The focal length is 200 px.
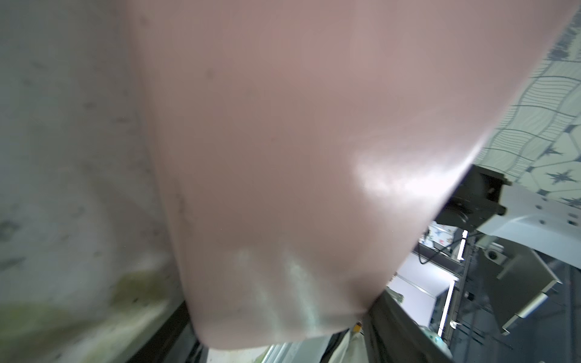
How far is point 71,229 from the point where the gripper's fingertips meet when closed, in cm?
8.0

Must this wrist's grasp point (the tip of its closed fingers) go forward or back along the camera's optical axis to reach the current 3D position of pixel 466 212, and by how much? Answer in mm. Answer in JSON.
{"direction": "forward", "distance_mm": 178}

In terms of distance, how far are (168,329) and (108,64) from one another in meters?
0.078

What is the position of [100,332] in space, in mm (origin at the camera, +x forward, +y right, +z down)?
(64, -59, 46)

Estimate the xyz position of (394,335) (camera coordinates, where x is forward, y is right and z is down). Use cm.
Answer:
(7.5, 4.0, 5.5)

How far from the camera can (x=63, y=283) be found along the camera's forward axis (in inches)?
2.04

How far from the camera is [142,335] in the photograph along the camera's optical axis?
0.255 feet

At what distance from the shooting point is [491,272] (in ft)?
2.305

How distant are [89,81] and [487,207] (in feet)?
1.230

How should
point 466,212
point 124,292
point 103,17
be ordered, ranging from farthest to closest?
point 466,212 → point 124,292 → point 103,17

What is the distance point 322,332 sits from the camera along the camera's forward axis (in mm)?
88

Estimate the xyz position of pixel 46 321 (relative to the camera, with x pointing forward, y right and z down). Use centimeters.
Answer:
(5.2, -6.1, 3.5)

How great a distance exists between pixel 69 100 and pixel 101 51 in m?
0.012

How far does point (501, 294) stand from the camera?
622 mm

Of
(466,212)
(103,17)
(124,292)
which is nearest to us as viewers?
(103,17)

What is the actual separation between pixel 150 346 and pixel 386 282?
0.275ft

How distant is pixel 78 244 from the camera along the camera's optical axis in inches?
2.03

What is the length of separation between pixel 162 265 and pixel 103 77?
0.191 ft

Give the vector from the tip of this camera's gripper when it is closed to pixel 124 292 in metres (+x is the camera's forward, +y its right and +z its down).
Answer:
(-0.029, -0.053, -0.015)

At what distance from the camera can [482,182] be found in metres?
0.276

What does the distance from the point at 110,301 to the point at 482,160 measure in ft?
2.452

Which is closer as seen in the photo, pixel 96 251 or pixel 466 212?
pixel 96 251

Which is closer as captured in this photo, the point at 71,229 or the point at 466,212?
the point at 71,229

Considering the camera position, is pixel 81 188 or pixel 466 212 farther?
pixel 466 212

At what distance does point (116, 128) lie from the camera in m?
0.049

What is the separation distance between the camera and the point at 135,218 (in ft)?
0.198
